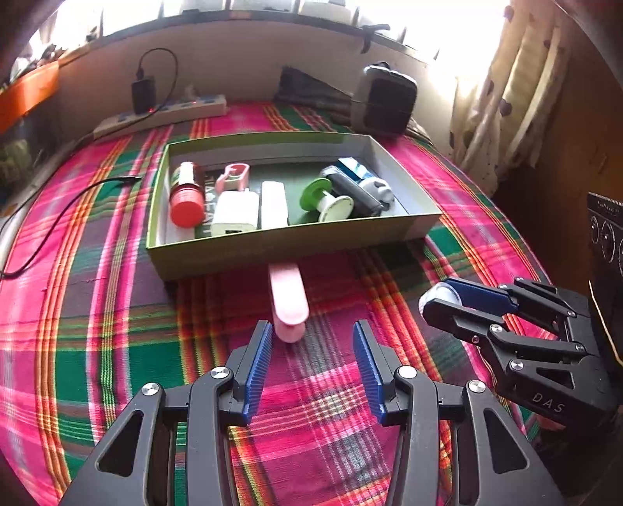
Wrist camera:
Which is nearer in depth, the surface at x=150, y=255 or the surface at x=268, y=297? the surface at x=150, y=255
What's the camera's distance to the surface at x=137, y=361 (cm)? 10.8 cm
What depth would a depth sensor at the camera report for the surface at x=404, y=220 (cm)? 18.4 cm
Could you estimate how far the surface at x=290, y=311 is from the camera (cm)? 12.7 cm
